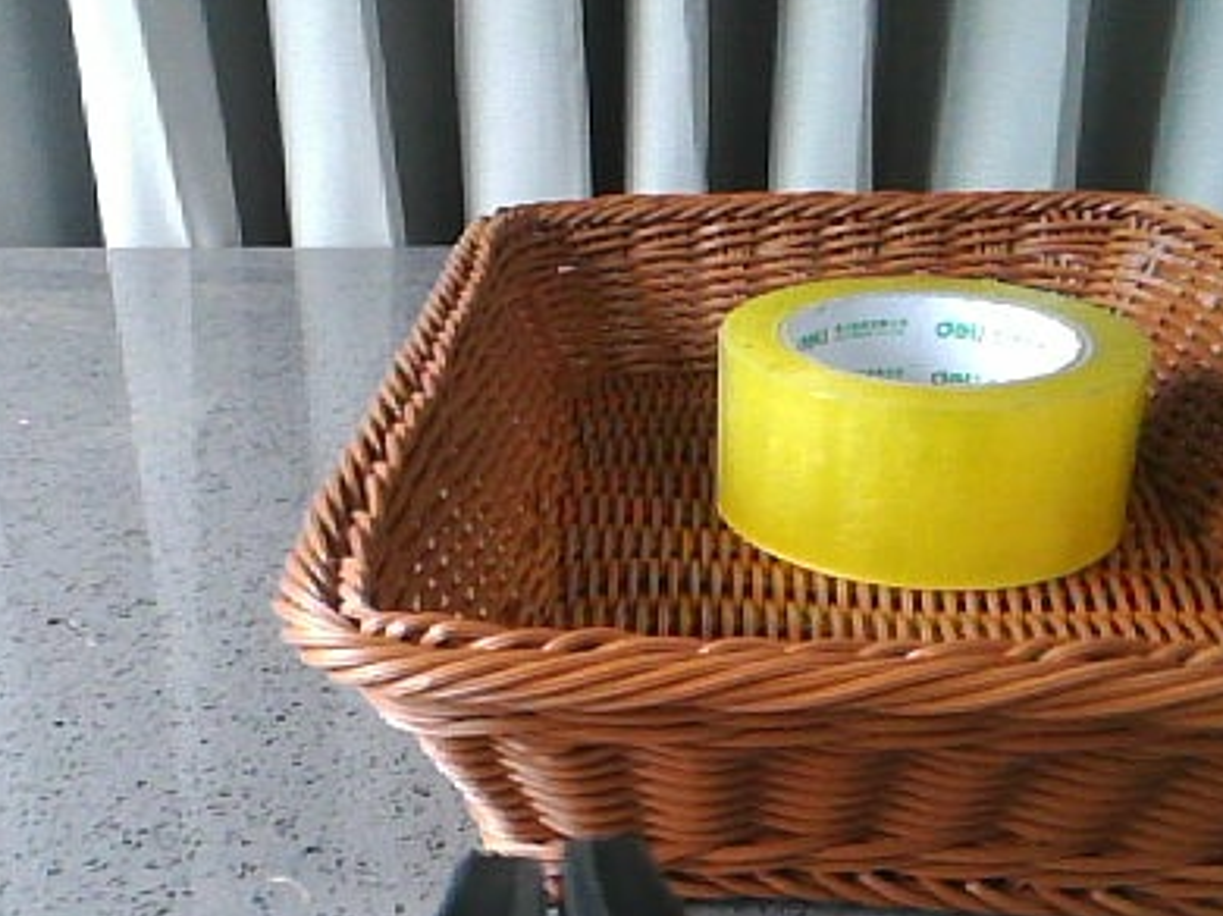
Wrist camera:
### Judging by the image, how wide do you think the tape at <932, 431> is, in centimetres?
10.9 centimetres, roughly.

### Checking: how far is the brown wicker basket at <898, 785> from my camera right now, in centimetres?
That's 26.7 centimetres.

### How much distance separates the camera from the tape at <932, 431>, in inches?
The depth is 14.8 inches.

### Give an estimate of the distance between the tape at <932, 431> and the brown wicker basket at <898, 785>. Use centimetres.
Around 13.3 centimetres, point to point.

